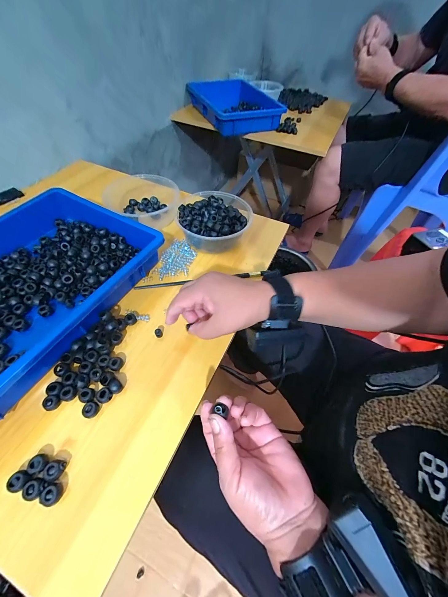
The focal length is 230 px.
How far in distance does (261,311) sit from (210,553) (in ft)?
0.98

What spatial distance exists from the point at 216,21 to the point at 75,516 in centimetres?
135.8

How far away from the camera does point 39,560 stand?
7.83 inches

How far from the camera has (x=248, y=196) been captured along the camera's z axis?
1267mm

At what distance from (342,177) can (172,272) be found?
657 millimetres

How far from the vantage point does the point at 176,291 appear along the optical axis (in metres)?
0.38

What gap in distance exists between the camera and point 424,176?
64.4 cm

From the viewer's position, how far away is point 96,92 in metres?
0.56

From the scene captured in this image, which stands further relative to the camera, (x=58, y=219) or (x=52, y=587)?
(x=58, y=219)

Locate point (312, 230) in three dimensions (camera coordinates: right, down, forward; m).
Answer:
(0.374, -0.288, 0.980)

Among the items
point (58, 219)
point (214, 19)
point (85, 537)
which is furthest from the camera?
point (214, 19)

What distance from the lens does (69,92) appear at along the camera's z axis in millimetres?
516

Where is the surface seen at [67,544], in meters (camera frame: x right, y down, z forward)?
(-0.139, 0.219, 0.206)

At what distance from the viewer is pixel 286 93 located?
2.592 ft

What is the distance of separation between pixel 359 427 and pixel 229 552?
0.21 metres

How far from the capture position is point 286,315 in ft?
0.82

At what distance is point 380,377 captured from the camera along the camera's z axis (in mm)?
249

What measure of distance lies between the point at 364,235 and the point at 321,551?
2.979ft

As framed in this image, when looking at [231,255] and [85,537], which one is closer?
[85,537]

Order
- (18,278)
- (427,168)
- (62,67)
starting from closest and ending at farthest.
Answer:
(18,278)
(62,67)
(427,168)

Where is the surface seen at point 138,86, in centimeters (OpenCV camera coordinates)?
(-23.0, -57.0, 62.3)

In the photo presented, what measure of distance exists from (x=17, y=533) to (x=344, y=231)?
4.690 feet

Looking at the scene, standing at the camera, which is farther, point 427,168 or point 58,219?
point 427,168
